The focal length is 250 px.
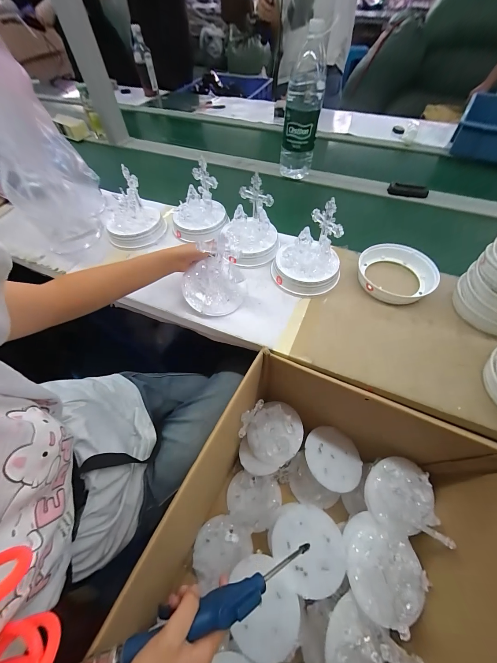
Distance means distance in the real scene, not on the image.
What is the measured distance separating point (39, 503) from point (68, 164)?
0.786m

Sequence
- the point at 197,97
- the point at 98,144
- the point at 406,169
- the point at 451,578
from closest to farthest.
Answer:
1. the point at 451,578
2. the point at 406,169
3. the point at 98,144
4. the point at 197,97

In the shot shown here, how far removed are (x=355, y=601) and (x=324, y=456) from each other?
0.219 m

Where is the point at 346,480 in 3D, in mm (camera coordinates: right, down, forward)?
(205, 313, 518)

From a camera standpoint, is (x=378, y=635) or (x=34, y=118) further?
(x=34, y=118)

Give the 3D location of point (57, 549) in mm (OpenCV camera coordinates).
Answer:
(-211, 241, 273)

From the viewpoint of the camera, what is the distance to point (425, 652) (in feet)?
1.233

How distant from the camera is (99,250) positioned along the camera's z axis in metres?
0.661

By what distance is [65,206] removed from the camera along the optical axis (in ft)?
2.035

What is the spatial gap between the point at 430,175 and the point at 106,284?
1211mm

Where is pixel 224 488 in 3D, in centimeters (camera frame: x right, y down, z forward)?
(-6.0, 39.0, 61.3)

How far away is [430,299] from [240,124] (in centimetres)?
111.7

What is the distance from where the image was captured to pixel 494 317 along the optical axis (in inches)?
17.41

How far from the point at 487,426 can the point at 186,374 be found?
59.3cm

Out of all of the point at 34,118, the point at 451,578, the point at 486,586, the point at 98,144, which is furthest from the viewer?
the point at 98,144

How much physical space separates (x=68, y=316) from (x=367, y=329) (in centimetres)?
52.7

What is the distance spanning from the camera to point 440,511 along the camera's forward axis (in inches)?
18.15

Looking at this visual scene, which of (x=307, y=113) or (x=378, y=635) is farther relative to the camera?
(x=307, y=113)

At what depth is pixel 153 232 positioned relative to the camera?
62.5cm

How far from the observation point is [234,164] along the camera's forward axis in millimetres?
909

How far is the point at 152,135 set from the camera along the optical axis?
129.4cm

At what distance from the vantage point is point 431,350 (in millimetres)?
462
